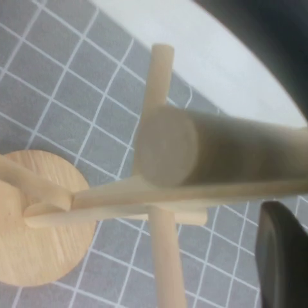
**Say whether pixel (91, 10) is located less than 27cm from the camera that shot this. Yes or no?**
No

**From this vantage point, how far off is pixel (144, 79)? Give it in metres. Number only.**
0.471

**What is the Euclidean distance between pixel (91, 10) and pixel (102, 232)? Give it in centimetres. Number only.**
24.9

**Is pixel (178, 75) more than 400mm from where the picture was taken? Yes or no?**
Yes

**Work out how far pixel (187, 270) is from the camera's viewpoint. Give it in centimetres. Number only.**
44.6

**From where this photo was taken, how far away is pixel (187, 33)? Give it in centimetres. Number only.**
45.3

